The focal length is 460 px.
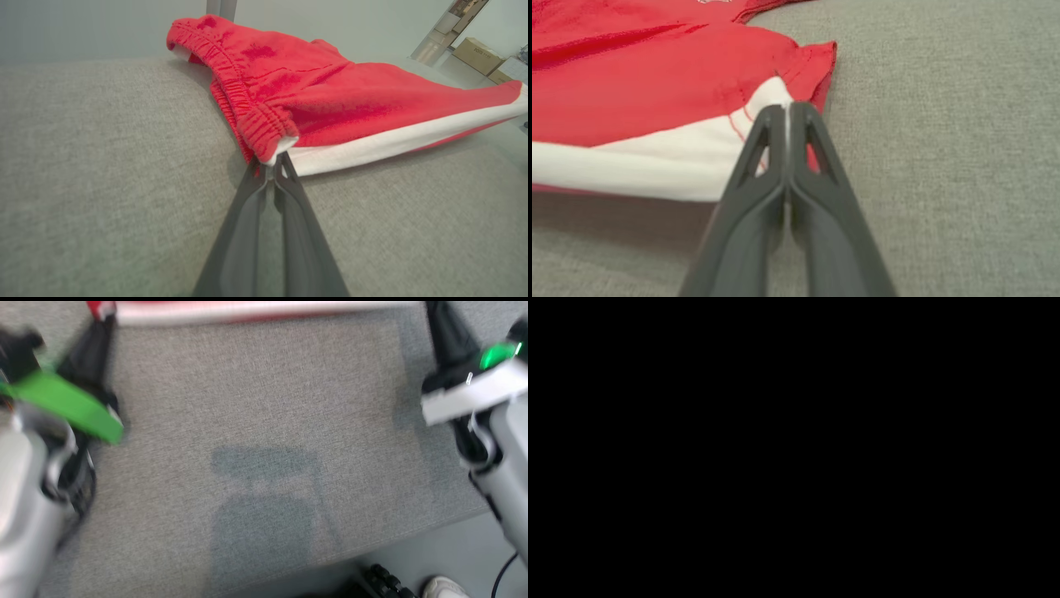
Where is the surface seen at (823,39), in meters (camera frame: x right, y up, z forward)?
(0.015, 0.061, 0.251)

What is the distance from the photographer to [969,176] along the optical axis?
0.174m

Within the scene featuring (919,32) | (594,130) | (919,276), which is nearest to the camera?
(919,276)

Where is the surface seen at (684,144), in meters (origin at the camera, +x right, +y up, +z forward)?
(-0.042, 0.002, 0.171)

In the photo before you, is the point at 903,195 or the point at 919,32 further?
the point at 919,32

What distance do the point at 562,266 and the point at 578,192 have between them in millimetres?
28

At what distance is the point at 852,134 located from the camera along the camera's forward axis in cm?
19.6

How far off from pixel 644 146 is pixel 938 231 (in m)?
0.111

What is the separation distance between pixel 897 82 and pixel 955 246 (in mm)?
85

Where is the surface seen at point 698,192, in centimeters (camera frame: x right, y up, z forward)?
(-3.3, -1.5, 15.7)

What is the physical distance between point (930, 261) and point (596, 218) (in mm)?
127

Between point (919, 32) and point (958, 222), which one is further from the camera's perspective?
point (919, 32)

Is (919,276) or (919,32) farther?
(919,32)

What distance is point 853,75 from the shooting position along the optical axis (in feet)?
0.730

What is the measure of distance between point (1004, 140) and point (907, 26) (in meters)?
0.091

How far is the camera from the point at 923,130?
192 millimetres

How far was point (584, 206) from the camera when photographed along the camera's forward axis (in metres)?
0.189

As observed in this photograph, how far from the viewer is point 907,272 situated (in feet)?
0.503

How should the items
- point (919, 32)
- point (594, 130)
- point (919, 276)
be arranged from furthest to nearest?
point (919, 32) → point (594, 130) → point (919, 276)

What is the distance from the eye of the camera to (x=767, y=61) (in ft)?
0.683

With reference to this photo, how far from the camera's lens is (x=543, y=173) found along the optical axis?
0.582 feet

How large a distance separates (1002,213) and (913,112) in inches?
2.22

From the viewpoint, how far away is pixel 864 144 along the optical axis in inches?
7.52
